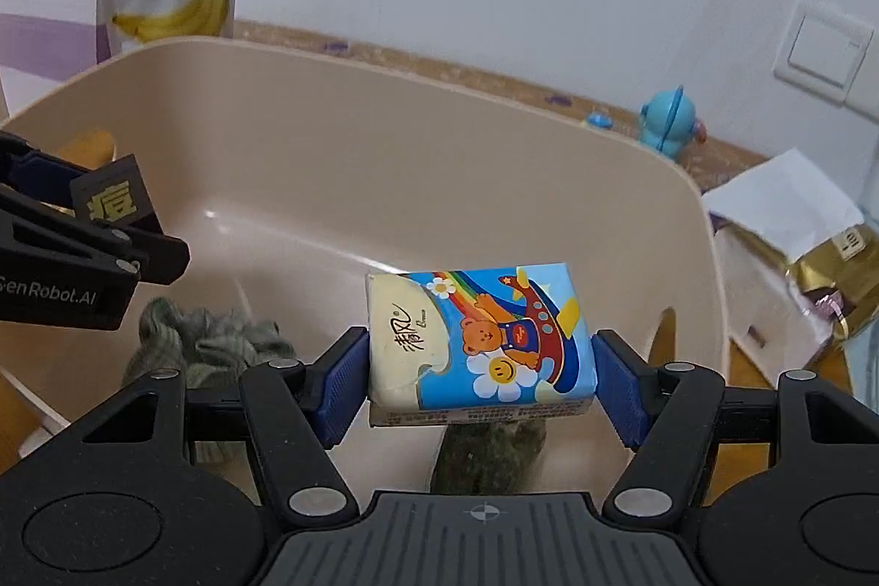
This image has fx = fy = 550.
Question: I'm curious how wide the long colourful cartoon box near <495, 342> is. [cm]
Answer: Around 5.6 cm, I'd say.

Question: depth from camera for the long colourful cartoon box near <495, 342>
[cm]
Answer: 13.7 cm or so.

